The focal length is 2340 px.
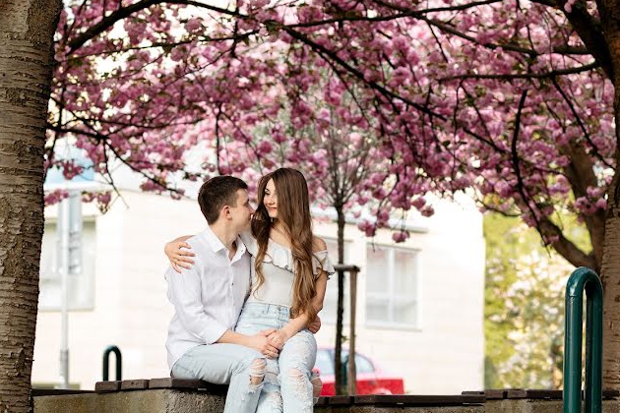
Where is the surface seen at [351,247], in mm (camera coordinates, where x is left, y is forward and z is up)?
(-1050, 58651, -1025)

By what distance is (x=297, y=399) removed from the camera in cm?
1186

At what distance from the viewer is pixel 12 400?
38.2ft

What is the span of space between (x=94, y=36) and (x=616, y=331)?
7163mm

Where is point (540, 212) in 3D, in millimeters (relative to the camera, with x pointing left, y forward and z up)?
(-2849, 28821, -79)

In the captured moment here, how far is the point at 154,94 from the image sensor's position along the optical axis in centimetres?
2577

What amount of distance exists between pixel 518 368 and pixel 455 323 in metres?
11.0

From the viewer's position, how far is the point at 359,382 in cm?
4415

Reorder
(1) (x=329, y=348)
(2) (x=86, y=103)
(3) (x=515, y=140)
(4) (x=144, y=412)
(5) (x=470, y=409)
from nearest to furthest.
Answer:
(4) (x=144, y=412) < (5) (x=470, y=409) < (3) (x=515, y=140) < (2) (x=86, y=103) < (1) (x=329, y=348)

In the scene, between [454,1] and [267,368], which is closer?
[267,368]

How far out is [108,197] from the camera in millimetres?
30846

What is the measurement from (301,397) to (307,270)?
1030 mm

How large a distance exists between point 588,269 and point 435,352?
169ft

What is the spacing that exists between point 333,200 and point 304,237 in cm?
2255

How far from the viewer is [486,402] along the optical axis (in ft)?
52.1

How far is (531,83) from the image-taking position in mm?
23531

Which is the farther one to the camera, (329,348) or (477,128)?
(329,348)

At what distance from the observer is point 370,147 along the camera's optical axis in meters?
34.4

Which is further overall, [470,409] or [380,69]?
[380,69]

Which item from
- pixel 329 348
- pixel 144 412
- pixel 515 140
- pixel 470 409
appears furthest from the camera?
pixel 329 348

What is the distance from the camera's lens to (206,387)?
12154 mm

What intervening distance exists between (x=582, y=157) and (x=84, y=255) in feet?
75.3

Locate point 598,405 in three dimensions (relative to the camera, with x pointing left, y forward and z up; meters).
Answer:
(-1.45, 11.73, -1.00)
